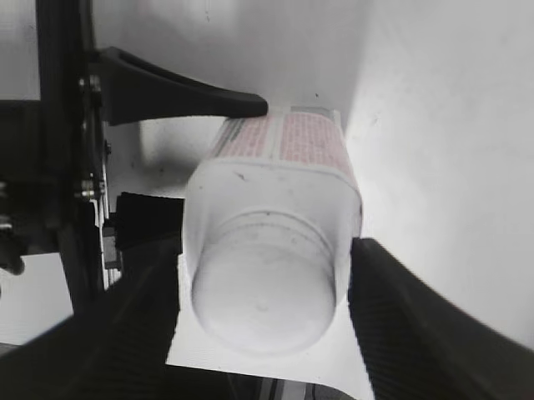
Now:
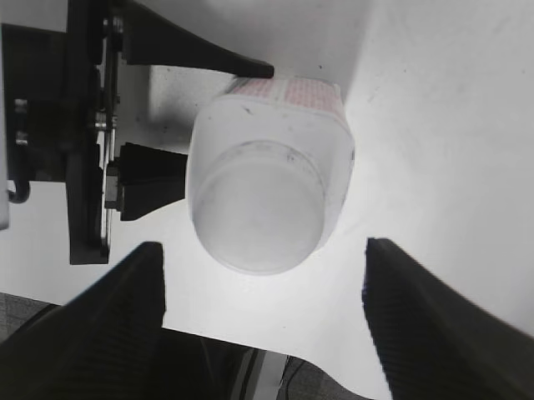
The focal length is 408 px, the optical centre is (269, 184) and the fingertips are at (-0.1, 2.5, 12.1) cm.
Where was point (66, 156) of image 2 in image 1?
[55, 232]
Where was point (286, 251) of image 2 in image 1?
[296, 331]
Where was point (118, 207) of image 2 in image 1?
[119, 268]
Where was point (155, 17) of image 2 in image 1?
[133, 71]
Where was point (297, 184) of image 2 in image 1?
[301, 264]
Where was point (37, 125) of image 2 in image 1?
[18, 206]
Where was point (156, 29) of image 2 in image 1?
[136, 84]
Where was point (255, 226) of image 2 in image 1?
[259, 310]
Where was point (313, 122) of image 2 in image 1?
[313, 182]
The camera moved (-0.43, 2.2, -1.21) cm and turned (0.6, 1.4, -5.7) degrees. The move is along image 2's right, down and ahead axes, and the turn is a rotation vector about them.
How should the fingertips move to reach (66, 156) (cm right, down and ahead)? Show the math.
Match in image 1: (55, 232)
Lens distortion: small
Without the rotation = (55, 232) rotated by (-0.6, -1.4, 5.7) degrees = (38, 215)
Parallax in y = 215 − 156 = 59 px
Pixels from centre = 215 − 184 = 31 px
Depth = (focal length × move down − pixels from centre × move ahead) ÷ parallax = (408 × 2.2 − 31 × (-1.21)) ÷ 59 = (897.6 − (-37.51)) ÷ 59 = 935.11 ÷ 59 = 15.8 cm
Right of the camera = (x − centre x) × depth ÷ focal length = (66 − 269) × 15.8 ÷ 408 = -7.9 cm
Down from the camera = (y − centre y) × depth ÷ focal length = (156 − 184) × 15.8 ÷ 408 = -1.1 cm
Offset = (right, down, depth) − fingertips = (-7.9, -1.1, 15.8) − (-0.1, 2.5, 12.1) = (-7.8, -3.6, 3.7) cm
Between the fingers? no
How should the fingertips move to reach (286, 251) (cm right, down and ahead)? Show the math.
Match in image 1: (296, 331)
Lens distortion: small
Without the rotation = (296, 331) rotated by (-0.6, -1.4, 5.7) degrees = (271, 337)
Parallax in y = 337 − 251 = 86 px
Pixels from centre = 337 − 184 = 153 px
Depth = (focal length × move down − pixels from centre × move ahead) ÷ parallax = (408 × 2.2 − 153 × (-1.21)) ÷ 86 = (897.6 − (-185.13)) ÷ 86 = 1082.73 ÷ 86 = 12.6 cm
Right of the camera = (x − centre x) × depth ÷ focal length = (286 − 269) × 12.6 ÷ 408 = 0.5 cm
Down from the camera = (y − centre y) × depth ÷ focal length = (251 − 184) × 12.6 ÷ 408 = 2.1 cm
Offset = (right, down, depth) − fingertips = (0.5, 2.1, 12.6) − (-0.1, 2.5, 12.1) = (0.6, -0.4, 0.5) cm
Between the fingers? maybe
